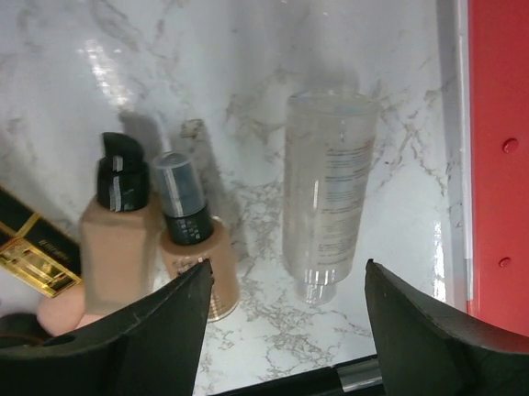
**Question:** The beige BB cream bottle @ (195, 237): left or right of the hand?
**Answer:** Left

**Question:** How far should I advance the hand so its fingertips are level with the beige BB cream bottle @ (195, 237)? [inches]
**Answer:** 1.1 in

